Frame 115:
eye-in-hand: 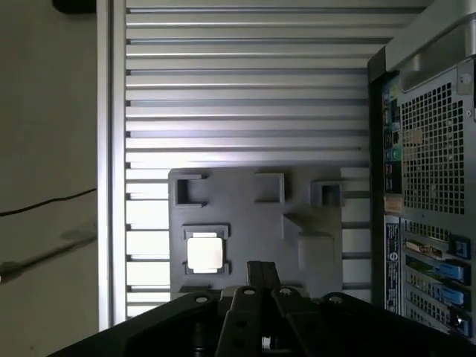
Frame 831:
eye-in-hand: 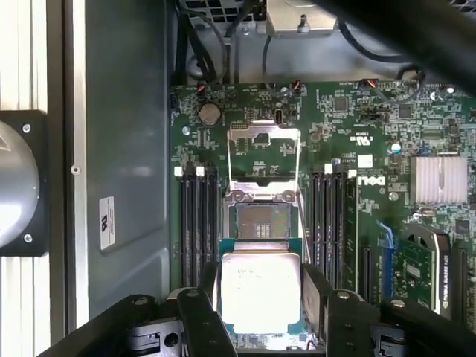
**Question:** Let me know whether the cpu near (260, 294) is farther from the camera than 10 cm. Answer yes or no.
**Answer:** yes

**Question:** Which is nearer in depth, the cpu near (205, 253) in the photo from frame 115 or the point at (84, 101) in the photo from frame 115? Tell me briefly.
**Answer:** Pretty sure it's the cpu near (205, 253) in the photo from frame 115.

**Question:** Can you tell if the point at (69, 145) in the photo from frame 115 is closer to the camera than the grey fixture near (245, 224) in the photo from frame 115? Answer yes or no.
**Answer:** no

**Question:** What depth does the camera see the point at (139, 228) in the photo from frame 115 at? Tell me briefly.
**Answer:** About 37.8 cm from the camera.

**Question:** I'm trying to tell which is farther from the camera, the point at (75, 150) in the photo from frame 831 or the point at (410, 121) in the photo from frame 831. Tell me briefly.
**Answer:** It would be the point at (410, 121) in the photo from frame 831.

